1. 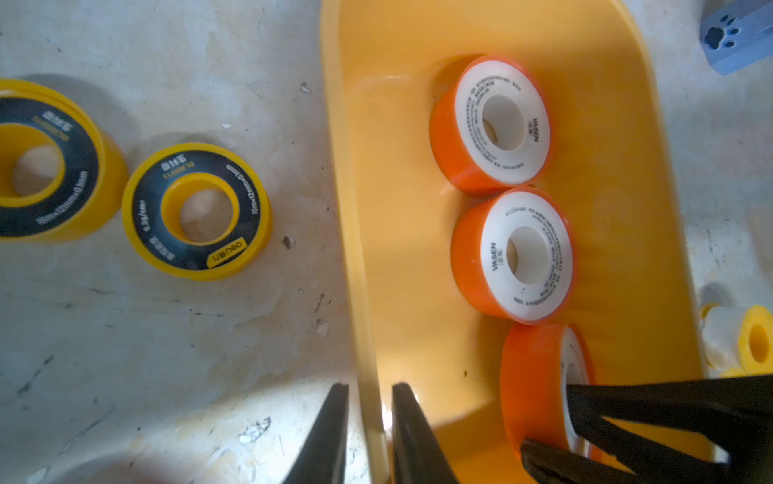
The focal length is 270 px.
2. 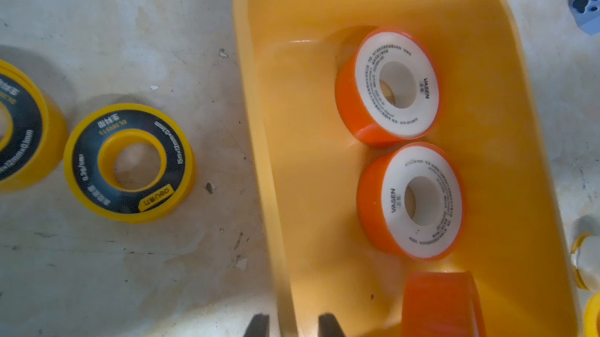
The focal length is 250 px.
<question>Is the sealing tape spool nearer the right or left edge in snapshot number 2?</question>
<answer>left</answer>
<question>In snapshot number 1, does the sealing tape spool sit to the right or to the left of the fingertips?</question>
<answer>left</answer>
